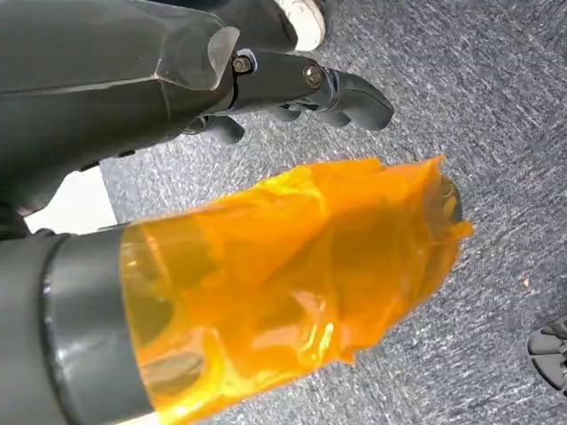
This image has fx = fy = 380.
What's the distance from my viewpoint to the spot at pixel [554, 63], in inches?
18.5 in
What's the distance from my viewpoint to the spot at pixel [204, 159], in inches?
40.5 in
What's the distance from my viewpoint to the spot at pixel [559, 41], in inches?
18.3 in
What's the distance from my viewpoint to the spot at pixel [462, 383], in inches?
22.2 in
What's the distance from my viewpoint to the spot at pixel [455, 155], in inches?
22.1 in
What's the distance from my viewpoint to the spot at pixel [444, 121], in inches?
22.5 in
